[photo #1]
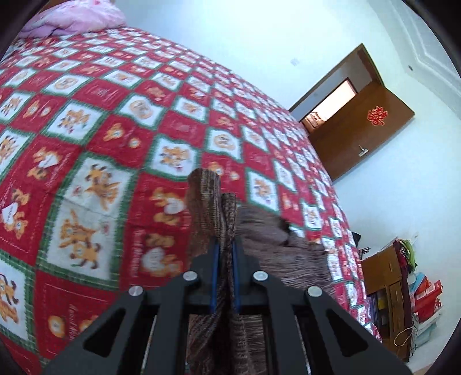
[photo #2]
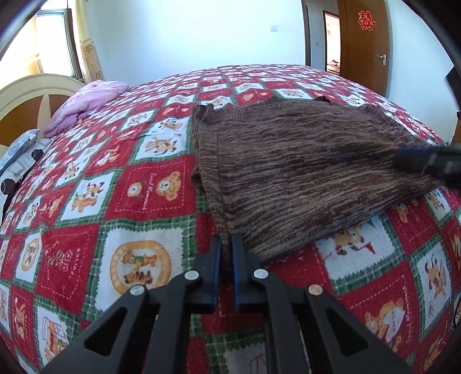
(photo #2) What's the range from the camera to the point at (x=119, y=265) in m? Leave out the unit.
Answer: 0.110
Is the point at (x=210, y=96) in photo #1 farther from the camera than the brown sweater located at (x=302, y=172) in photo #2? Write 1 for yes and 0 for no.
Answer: 1
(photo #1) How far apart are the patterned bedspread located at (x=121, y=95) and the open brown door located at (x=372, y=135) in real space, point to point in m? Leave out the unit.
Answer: 2.626
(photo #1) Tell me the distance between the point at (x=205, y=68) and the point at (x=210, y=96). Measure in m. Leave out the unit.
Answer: 0.314
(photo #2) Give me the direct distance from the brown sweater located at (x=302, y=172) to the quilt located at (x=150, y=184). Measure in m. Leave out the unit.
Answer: 0.154
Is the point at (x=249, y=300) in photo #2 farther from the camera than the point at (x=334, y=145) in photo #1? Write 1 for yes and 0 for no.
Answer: 0
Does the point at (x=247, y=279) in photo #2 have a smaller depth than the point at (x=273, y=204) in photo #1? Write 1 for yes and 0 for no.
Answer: 1
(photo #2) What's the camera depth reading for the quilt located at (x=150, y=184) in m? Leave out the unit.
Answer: 0.177
